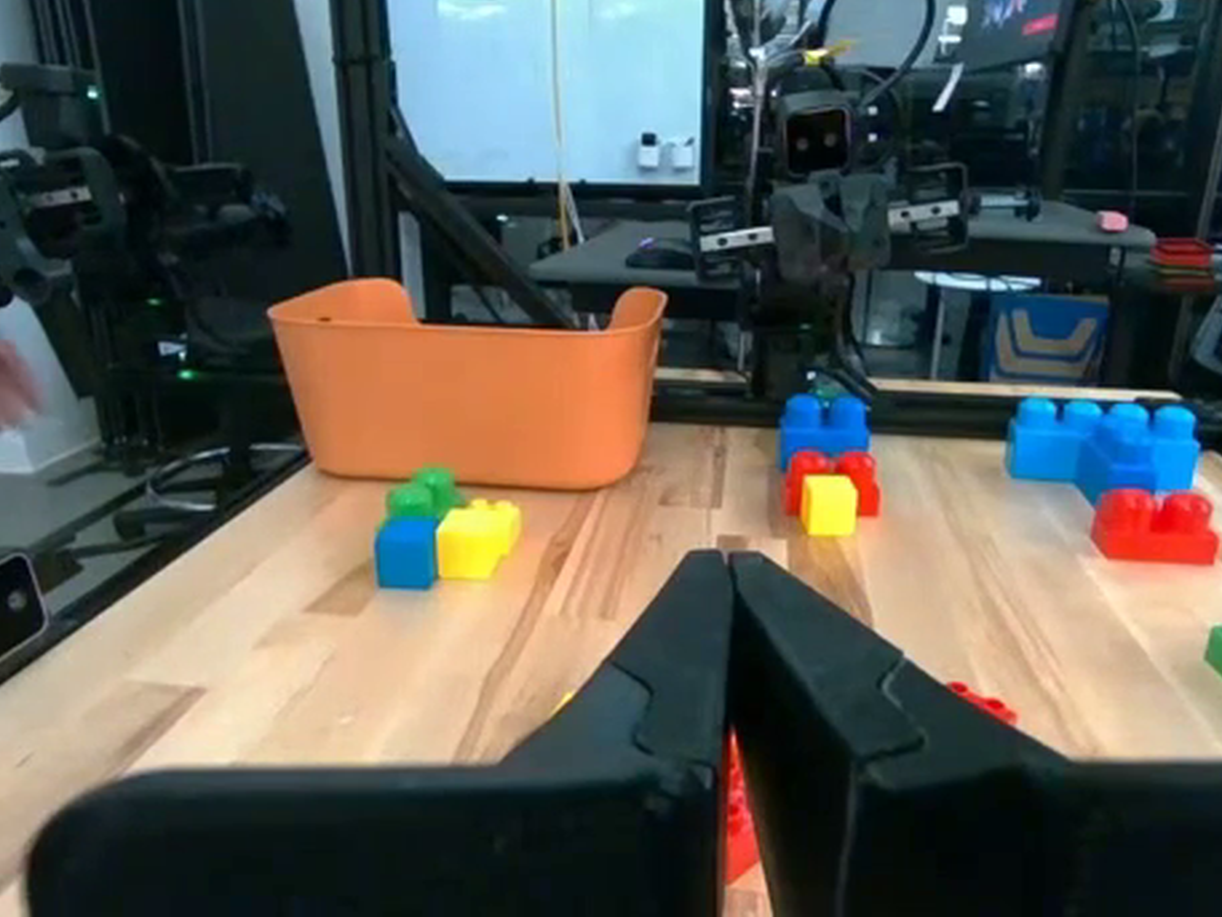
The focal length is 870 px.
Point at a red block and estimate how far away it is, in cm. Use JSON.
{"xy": [1145, 530], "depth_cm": 52.7}
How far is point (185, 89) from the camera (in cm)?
239.3
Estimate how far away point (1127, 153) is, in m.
3.611
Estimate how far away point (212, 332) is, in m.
0.889
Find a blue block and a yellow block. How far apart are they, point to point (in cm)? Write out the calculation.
Blue block: pixel (407, 570), depth: about 48.0 cm
Yellow block: pixel (830, 490), depth: about 55.9 cm
Difference in the image plane: about 25.3 cm
Depth difference = 55.9 - 48.0 = 7.9 cm
Distance = sqrt(difference in the image plane^2 + depth difference^2) = sqrt(25.3^2 + 7.9^2) = 26.5 cm
